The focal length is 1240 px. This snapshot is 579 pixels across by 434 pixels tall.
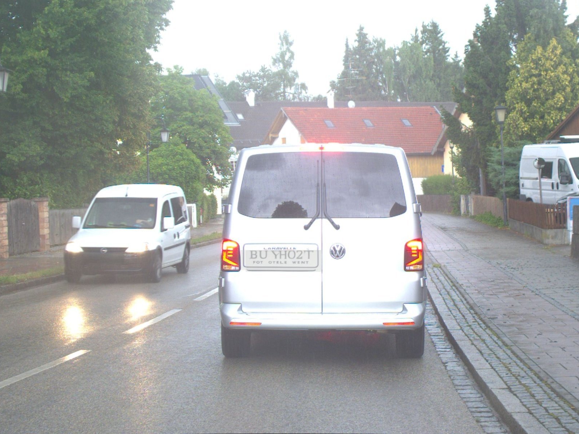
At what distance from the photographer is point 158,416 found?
857 centimetres

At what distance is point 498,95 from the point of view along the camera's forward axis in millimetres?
49564

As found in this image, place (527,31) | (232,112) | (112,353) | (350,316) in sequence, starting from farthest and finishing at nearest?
(232,112) → (527,31) → (112,353) → (350,316)

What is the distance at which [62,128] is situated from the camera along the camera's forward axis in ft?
110

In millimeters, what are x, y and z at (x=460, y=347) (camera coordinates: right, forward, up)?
(1437, 10432, -1093)

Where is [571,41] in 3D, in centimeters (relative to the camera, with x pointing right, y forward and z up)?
(1064, 4682, 657)

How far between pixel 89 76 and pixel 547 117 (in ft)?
63.4

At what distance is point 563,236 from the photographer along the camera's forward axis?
105 feet

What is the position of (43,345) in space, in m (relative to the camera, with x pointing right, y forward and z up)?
(-2.58, 13.01, -1.34)

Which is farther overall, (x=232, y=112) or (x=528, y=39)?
(x=232, y=112)

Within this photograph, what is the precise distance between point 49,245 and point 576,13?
23.4m

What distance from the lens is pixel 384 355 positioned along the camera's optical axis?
34.3 feet

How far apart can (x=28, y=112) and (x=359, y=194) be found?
74.9 feet

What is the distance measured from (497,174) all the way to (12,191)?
24725 mm

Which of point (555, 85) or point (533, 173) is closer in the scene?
point (533, 173)

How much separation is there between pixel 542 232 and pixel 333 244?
84.5ft

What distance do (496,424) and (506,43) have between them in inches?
1691

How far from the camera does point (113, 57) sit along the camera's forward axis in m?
36.0

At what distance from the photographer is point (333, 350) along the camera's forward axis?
10.5m

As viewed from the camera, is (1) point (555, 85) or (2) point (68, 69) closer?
(2) point (68, 69)

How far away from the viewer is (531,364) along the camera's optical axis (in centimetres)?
1038

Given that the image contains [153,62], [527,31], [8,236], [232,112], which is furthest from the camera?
[232,112]

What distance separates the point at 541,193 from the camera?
3960 centimetres
